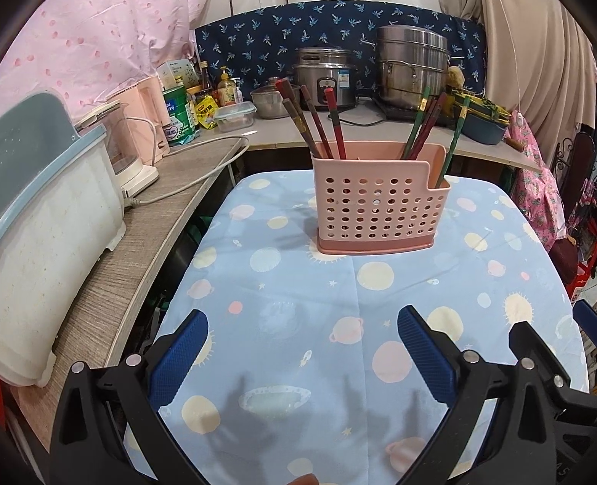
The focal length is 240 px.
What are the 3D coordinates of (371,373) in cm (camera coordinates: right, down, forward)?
(7.6, 13.8, 21.1)

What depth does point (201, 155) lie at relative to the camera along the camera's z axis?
1.694ft

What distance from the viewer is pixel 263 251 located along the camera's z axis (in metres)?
0.353

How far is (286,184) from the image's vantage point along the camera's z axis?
1.597ft

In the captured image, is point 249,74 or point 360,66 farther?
point 249,74

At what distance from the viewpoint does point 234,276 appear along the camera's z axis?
32.5cm

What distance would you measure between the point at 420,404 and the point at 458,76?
1.060 m

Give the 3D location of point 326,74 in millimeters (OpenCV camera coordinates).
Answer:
(97, -596, 673)

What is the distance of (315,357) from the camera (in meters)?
0.233

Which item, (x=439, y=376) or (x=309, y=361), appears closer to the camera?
(x=439, y=376)

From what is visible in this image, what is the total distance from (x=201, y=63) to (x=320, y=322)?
3.603ft

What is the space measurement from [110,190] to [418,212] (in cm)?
43.8

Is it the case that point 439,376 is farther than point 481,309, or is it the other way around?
point 481,309

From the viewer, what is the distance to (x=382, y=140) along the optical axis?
55.8cm

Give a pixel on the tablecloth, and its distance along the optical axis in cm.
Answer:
(300,298), 29.0 cm

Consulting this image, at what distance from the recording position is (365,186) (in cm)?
25.6

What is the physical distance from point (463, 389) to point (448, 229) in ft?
1.209

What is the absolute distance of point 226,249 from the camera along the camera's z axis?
14.35 inches
